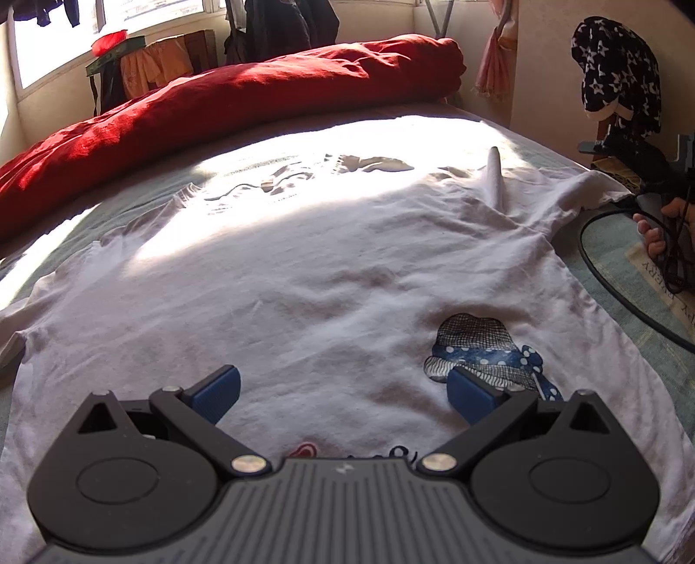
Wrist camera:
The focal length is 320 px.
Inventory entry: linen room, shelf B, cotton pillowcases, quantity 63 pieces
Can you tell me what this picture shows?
A white shirt with a printed hat design lies spread on a bed in a sunlit room, with black gripper jaws in the foreground and a hand holding a dark device at the right.

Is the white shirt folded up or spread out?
The white shirt is spread out across the bed.

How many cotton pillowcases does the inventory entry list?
63 pieces

Next, the distance between the red duvet at [243, 104] and point [84, 179]. Measure in centimeters. Roughly is fine. Use a full sentence.
The vector from the red duvet at [243, 104] to point [84, 179] has a length of 35 centimeters.

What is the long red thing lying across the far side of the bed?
It looks like a rolled-up or bunched red blanket.

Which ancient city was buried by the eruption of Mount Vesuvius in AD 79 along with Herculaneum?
Pompeii was buried along with Herculaneum.

Give me the depth of the red duvet at [243, 104]. Measure in centimeters. Roughly is fine. Use a full sentence.
From the look of it, the red duvet at [243, 104] is 53 centimeters from the camera.

